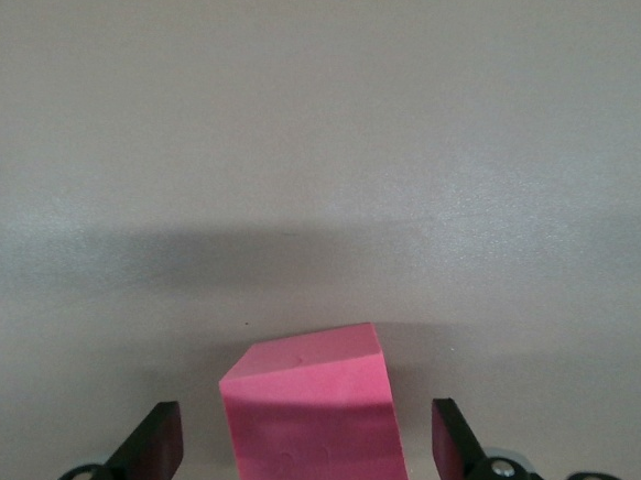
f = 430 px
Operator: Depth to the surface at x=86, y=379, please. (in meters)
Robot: about 0.215m
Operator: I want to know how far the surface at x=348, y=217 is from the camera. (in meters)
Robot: about 0.205m
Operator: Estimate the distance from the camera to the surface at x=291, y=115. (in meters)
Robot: about 0.207m
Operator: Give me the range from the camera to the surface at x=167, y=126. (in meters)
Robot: about 0.211m
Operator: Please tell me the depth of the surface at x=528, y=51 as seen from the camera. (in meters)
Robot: about 0.198m
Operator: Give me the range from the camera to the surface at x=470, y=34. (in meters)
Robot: about 0.200m
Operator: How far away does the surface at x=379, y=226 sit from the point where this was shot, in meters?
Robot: about 0.203m
